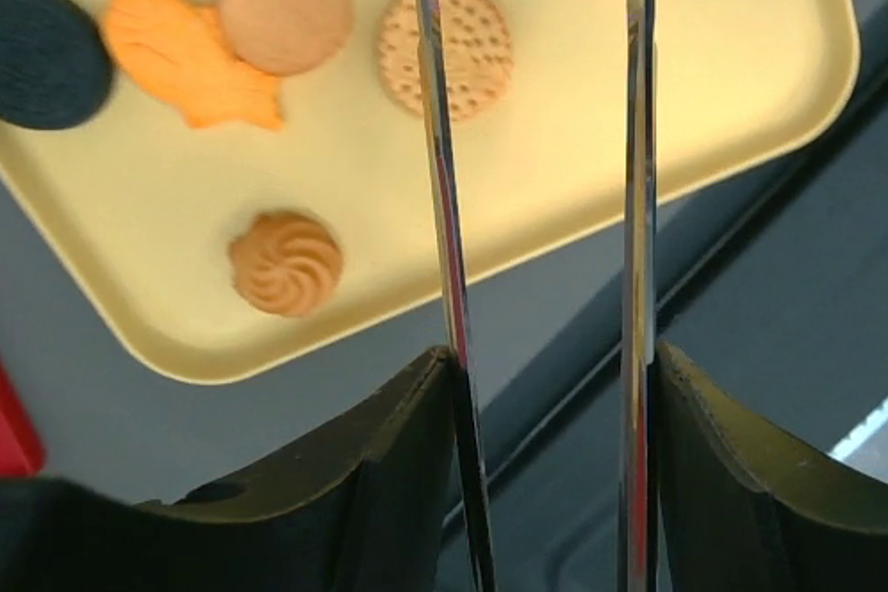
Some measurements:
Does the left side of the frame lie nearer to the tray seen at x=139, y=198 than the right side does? yes
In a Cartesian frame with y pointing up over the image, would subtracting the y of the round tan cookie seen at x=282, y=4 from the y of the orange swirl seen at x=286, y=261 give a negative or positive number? negative
